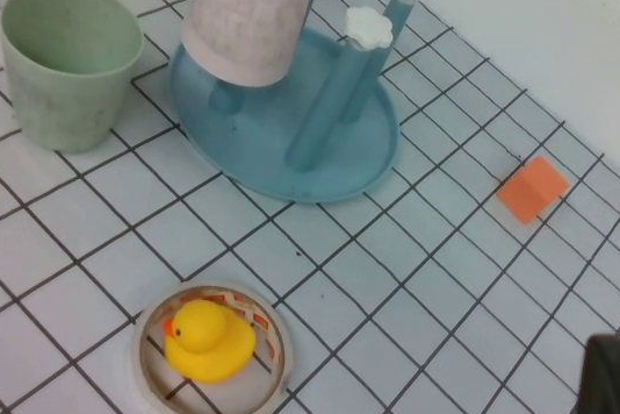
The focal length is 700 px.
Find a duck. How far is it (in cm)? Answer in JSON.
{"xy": [208, 340], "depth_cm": 37.5}
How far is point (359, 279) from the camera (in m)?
0.482
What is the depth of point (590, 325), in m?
0.543
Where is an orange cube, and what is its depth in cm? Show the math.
Pixel: (531, 188)
Edges: (510, 210), (554, 169)
Span in the image = √((554 − 510)² + (210 − 169)²) = 60 px
Actual span ≈ 4.8 cm
Distance from the camera = focal length × actual span / span in the image = 700 × 4.8 / 60 = 56.0 cm
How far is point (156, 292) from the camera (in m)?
0.421
